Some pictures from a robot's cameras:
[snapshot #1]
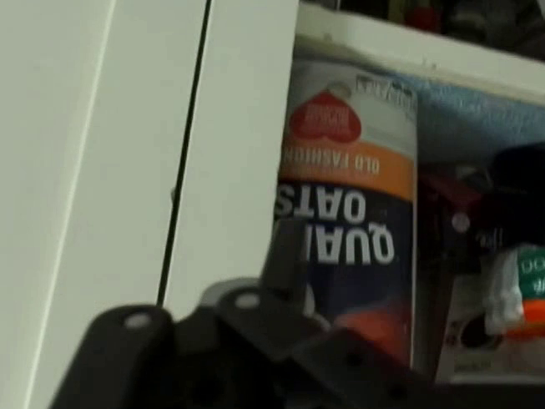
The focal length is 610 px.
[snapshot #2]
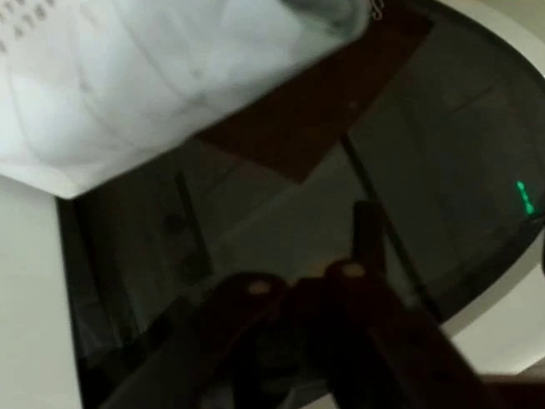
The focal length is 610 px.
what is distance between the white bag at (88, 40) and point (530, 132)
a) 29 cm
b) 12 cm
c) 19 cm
a
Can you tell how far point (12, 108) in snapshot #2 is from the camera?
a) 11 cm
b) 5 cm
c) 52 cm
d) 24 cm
a
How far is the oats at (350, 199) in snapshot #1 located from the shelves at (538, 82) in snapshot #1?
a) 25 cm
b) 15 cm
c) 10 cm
b
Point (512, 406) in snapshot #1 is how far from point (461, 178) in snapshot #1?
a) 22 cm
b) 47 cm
b
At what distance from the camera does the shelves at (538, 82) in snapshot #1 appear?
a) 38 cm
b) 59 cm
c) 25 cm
a
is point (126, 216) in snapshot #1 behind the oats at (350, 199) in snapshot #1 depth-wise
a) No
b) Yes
a
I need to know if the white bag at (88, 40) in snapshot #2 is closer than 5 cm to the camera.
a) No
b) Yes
a
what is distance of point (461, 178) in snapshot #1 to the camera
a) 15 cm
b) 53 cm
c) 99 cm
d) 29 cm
b
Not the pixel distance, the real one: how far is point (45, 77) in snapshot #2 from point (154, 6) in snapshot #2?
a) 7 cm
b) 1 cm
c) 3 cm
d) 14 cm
c
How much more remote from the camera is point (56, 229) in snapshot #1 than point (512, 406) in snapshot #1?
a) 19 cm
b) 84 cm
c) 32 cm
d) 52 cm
a
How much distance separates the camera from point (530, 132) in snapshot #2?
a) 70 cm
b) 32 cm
b
